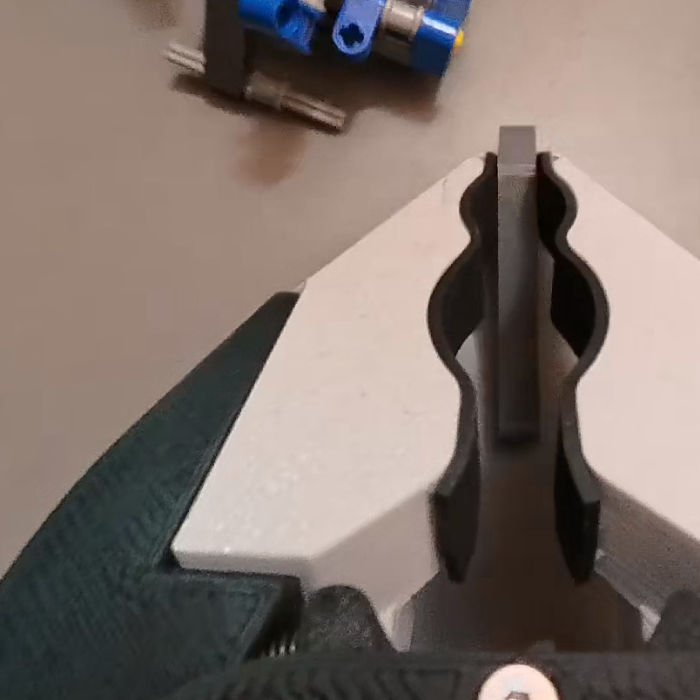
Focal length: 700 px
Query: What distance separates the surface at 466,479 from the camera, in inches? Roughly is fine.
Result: 3 in
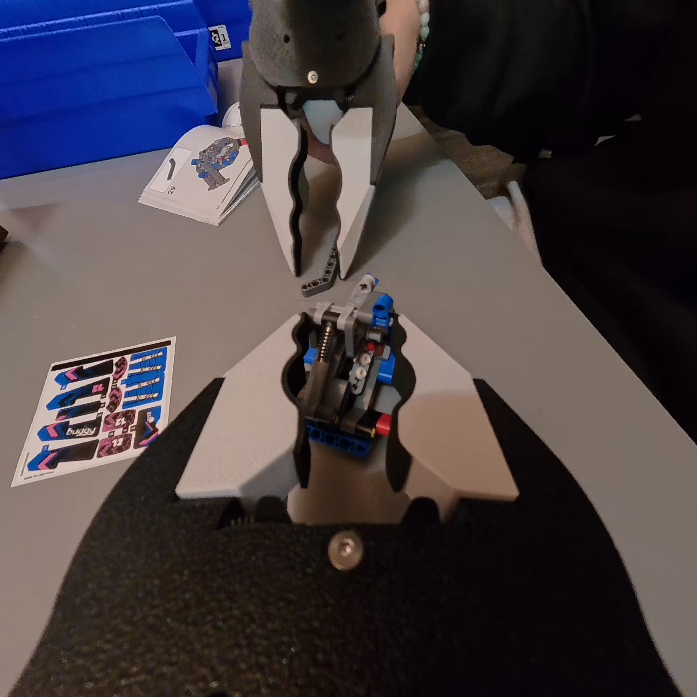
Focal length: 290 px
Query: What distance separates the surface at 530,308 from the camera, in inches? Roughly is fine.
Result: 8 in
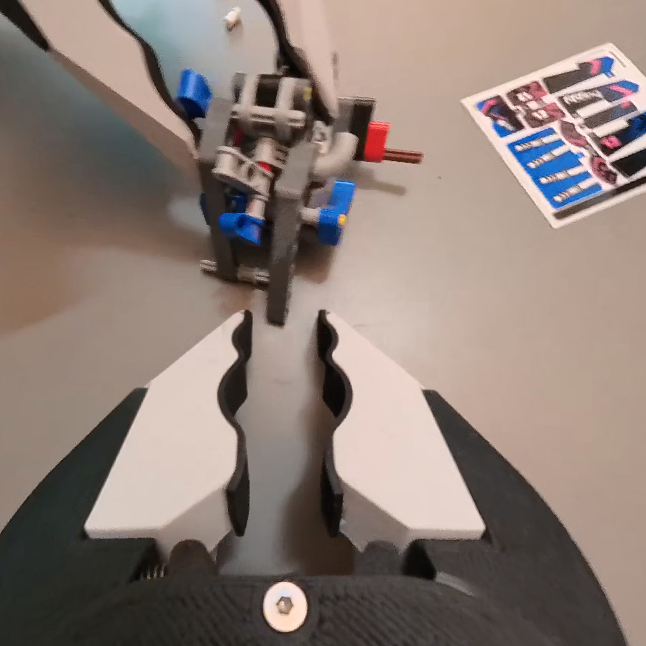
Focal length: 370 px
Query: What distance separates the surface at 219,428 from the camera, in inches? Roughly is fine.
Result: 3 in
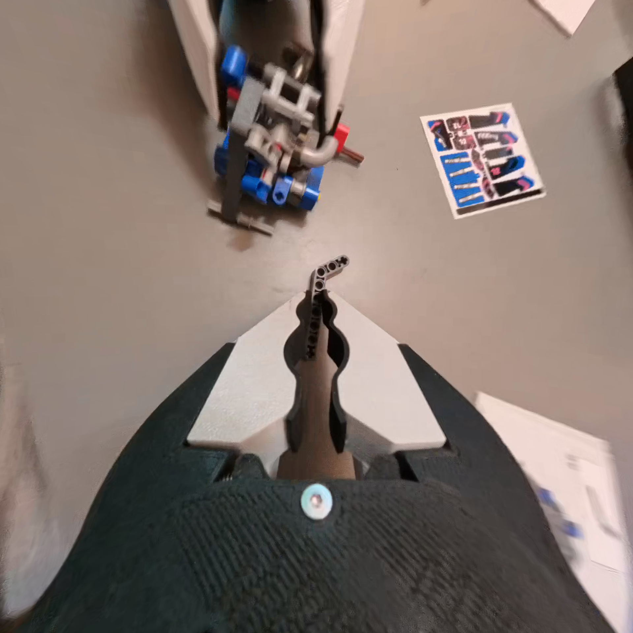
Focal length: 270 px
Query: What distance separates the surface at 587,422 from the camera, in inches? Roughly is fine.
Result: 7 in
